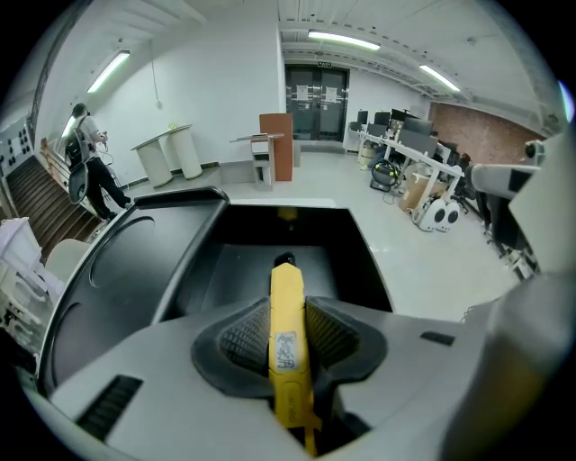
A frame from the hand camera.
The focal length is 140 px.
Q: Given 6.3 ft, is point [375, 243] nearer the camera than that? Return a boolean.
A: True
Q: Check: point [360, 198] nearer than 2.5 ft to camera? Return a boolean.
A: False
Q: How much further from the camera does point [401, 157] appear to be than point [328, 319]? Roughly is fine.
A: Depth difference is 7 ft.
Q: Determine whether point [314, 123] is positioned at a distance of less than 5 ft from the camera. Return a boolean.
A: False
